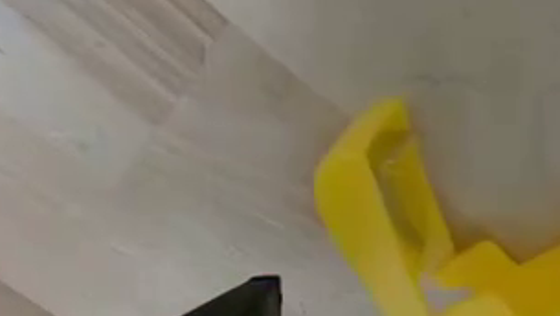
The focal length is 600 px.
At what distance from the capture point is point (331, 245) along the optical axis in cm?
11.5

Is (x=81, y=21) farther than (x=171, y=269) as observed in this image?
No

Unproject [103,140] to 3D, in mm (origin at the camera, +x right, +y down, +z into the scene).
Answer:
(-32, -3, 122)

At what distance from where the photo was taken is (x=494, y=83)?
0.087 metres

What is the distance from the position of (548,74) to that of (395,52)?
0.023 m

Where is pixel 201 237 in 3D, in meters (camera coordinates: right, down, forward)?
(-0.015, 0.016, 0.125)

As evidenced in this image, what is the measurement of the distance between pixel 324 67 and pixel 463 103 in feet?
0.076

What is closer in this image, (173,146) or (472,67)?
(472,67)

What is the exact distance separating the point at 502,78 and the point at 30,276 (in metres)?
0.118

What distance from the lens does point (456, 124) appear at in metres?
0.093

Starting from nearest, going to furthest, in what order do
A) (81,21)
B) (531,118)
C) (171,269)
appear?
(531,118)
(81,21)
(171,269)

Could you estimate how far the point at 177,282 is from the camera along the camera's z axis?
0.441 ft

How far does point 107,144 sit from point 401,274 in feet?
0.206

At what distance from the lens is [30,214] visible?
0.140m

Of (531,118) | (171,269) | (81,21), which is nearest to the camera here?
(531,118)

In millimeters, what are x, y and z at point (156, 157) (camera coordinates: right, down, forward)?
(-22, 0, 119)

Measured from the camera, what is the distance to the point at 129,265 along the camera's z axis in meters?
0.137

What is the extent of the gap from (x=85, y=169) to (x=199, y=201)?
2.4 cm

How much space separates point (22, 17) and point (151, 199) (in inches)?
1.52

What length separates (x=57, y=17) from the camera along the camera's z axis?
112mm

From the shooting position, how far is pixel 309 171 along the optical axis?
0.108m

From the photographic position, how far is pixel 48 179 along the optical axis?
0.434 ft

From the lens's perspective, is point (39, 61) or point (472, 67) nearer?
point (472, 67)
